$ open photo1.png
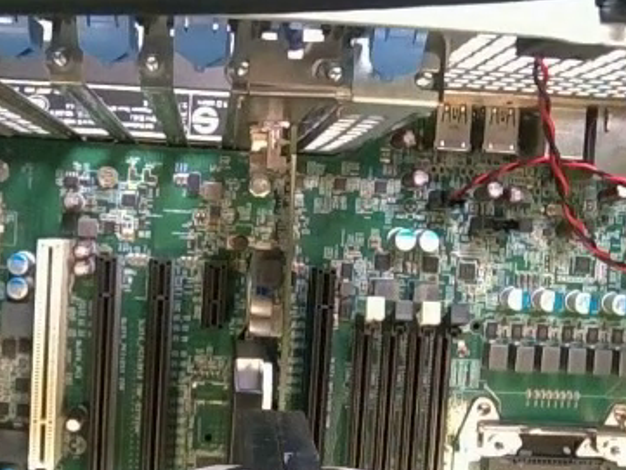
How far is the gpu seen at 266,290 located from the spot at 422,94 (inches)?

2.8

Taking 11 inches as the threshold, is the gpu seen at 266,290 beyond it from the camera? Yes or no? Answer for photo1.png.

no

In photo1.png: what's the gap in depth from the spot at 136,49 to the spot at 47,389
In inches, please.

3.7

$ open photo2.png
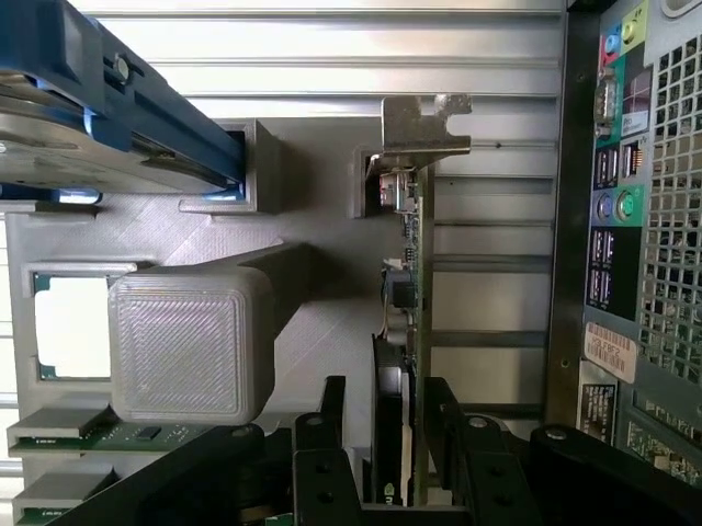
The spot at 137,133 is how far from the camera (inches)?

3.9

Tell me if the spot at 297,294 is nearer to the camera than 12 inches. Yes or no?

yes

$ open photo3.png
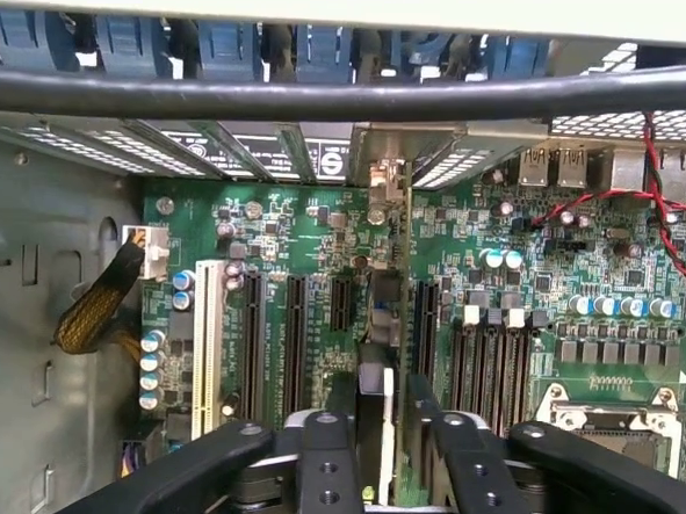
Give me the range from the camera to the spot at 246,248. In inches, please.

8.6

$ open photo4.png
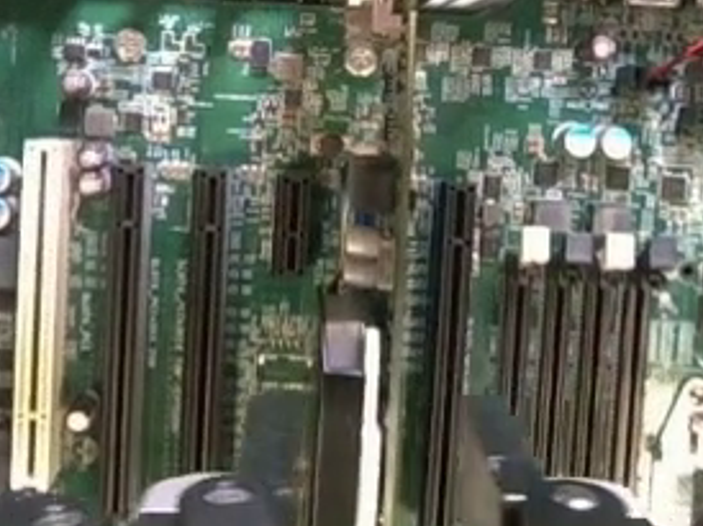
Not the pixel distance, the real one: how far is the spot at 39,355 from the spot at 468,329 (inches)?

4.2

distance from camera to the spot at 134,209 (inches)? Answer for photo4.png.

9.7

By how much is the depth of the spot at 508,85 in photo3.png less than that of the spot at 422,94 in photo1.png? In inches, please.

3.1

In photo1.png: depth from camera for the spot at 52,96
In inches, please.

6.5

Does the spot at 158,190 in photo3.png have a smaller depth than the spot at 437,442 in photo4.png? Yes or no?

yes

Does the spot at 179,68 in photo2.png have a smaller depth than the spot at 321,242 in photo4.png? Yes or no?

yes

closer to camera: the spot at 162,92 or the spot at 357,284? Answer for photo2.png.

spot at 162,92

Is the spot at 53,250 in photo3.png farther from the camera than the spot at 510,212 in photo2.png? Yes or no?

no

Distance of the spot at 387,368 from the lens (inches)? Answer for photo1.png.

10.5

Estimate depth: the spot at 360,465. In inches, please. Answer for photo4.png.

7.5

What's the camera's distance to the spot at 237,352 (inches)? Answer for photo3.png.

8.6

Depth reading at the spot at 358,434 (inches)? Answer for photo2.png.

8.9

